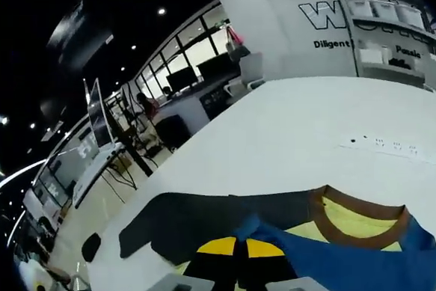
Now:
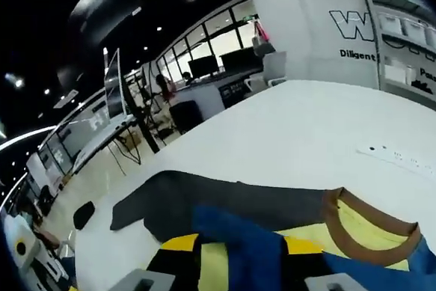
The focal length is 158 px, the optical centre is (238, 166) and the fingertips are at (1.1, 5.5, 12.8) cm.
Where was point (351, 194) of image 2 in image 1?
[335, 190]
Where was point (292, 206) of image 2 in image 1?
[282, 210]
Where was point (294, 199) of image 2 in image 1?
[283, 203]
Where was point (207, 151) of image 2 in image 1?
[198, 168]
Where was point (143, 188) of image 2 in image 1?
[143, 213]
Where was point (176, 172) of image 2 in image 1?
[172, 194]
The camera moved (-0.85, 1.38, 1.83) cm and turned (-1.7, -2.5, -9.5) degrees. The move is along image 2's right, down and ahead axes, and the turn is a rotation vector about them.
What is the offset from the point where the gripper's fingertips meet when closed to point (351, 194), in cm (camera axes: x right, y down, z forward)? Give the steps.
Same point in image 1: (335, 190)
Lens distortion: too large to triangulate
Estimated depth ≈ 15.4 cm
Right of the camera ≈ 13.9 cm
Down from the camera ≈ 3.5 cm
Offset = (right, down, depth) - fingertips = (13.9, 3.5, 15.4) - (1.1, 5.5, 12.8) = (12.8, -2.0, 2.6) cm
Would the fingertips close on that exact spot? no
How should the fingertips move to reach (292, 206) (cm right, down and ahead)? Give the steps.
Same point in image 1: (282, 210)
Lens distortion: too large to triangulate
Estimated depth ≈ 17.7 cm
Right of the camera ≈ 6.5 cm
Down from the camera ≈ 4.9 cm
Offset = (right, down, depth) - fingertips = (6.5, 4.9, 17.7) - (1.1, 5.5, 12.8) = (5.4, -0.6, 4.9) cm
Would the fingertips close on that exact spot? no
